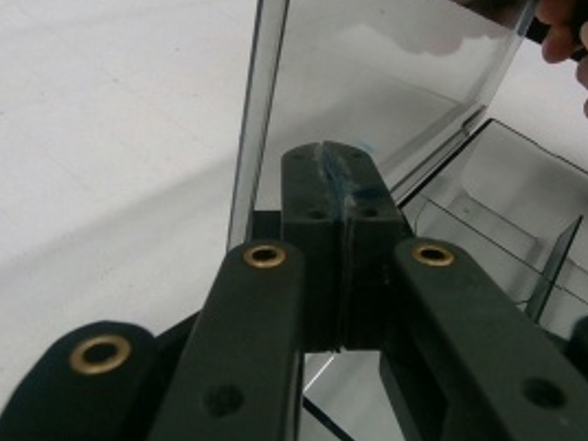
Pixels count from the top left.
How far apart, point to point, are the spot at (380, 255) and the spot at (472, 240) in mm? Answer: 165
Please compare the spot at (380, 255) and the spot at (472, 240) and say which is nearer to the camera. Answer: spot at (380, 255)
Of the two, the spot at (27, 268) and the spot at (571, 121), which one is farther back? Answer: spot at (571, 121)
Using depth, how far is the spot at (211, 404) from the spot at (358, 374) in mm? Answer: 123
